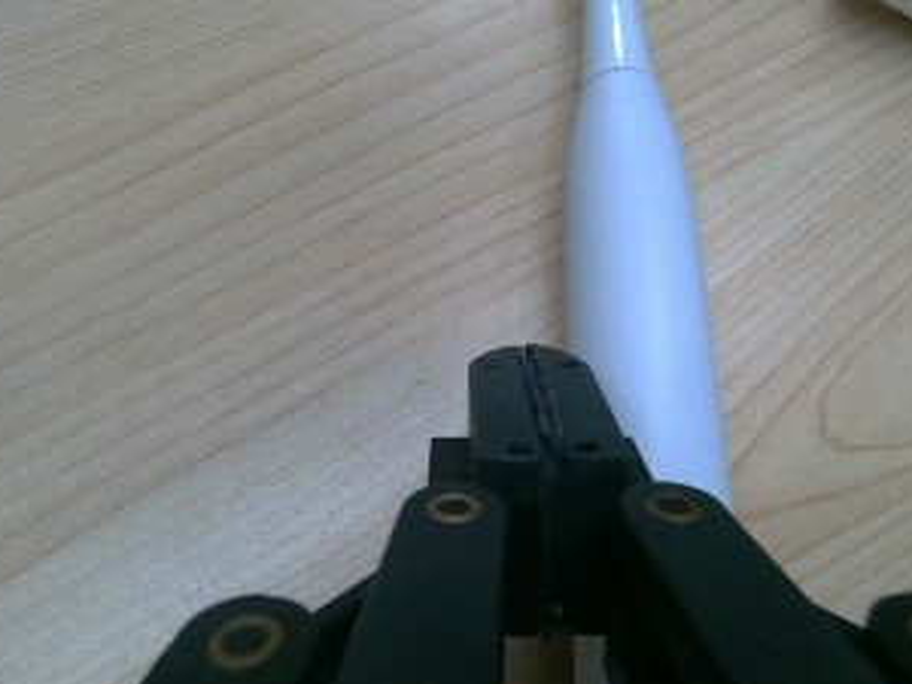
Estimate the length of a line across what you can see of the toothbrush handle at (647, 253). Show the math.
Real span: about 2.4 cm
Edges: (566, 264), (698, 247)
Apparent span = sqrt((698 - 566)^2 + (264 - 247)^2) = 133 px
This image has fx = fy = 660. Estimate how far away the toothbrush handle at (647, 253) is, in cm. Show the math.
Depth = focal length * real span / apparent span = 660 * 2.4 / 133 = 11.9 cm
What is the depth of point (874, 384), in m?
0.128
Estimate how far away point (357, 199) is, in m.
0.142
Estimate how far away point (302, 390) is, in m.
0.126
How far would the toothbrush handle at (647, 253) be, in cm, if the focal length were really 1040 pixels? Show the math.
Depth = focal length * real span / apparent span = 1040 * 2.4 / 133 = 18.8 cm
